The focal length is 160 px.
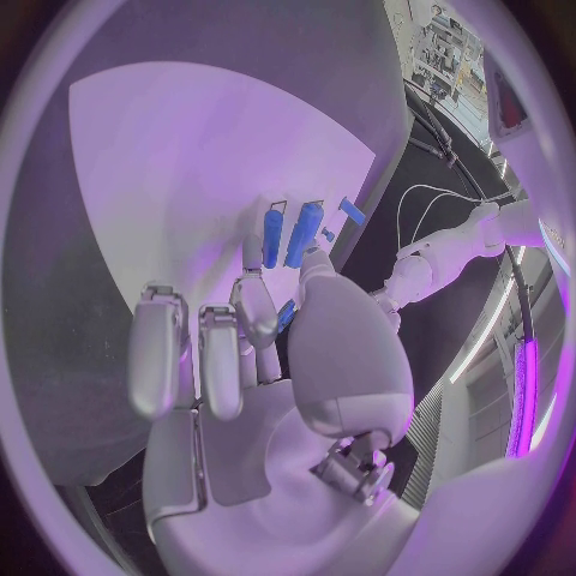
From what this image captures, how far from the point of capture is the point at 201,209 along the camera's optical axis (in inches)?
3.50

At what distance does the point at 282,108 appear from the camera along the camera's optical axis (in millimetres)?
84

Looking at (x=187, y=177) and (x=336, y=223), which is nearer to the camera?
(x=187, y=177)

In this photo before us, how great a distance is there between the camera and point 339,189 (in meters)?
0.213

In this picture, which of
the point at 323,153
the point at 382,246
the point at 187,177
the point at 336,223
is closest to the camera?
the point at 187,177

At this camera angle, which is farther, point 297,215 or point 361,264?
point 361,264

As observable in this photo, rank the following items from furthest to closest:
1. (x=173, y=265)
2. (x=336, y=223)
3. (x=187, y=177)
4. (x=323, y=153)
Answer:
1. (x=336, y=223)
2. (x=323, y=153)
3. (x=173, y=265)
4. (x=187, y=177)

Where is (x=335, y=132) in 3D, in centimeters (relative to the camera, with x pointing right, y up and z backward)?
(5.5, 12.9, -13.5)

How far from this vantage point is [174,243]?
0.087m

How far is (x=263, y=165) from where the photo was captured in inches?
4.07

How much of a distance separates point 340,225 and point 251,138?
0.276 meters

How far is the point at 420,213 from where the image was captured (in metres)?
0.507

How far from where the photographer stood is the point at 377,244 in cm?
67.3

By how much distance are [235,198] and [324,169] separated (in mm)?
113

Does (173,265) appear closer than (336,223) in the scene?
Yes

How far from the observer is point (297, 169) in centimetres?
13.1

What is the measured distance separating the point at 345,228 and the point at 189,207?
1.276ft

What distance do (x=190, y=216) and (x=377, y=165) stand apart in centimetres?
39.4

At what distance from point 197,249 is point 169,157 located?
0.054 metres

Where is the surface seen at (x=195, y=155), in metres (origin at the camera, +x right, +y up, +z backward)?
(-0.045, 0.055, -0.067)

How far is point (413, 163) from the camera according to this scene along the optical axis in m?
0.473

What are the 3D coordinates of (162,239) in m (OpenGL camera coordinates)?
(-0.070, 0.023, -0.079)
